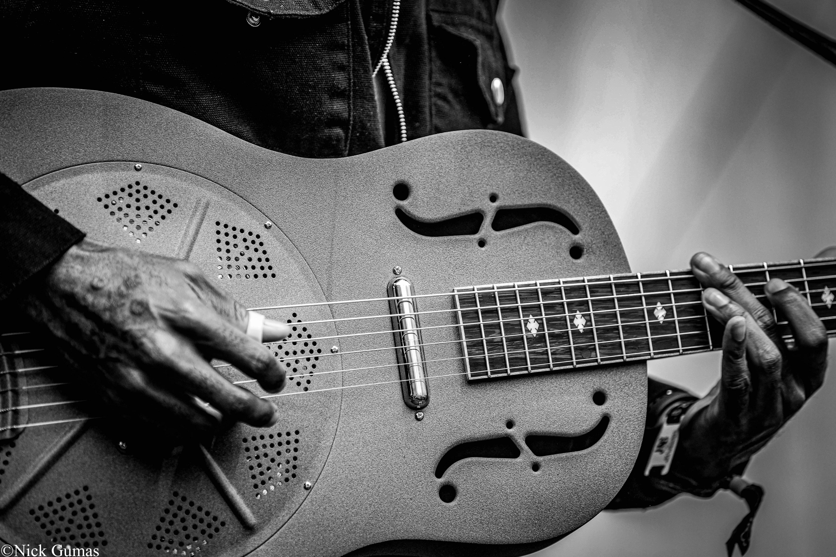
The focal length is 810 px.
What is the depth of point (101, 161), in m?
0.421
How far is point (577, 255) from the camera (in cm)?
49.0
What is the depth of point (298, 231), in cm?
44.2
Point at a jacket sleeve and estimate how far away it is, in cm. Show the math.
Position in the image: (637, 478)
Edge pixels: (640, 508), (665, 384)
Size in the image = √((665 - 640)² + (508 - 384)²) = 126 px
Actual size ≈ 8.5 cm
Depth = focal length × actual size / size in the image = 810 × 8.5 / 126 = 54.6 cm
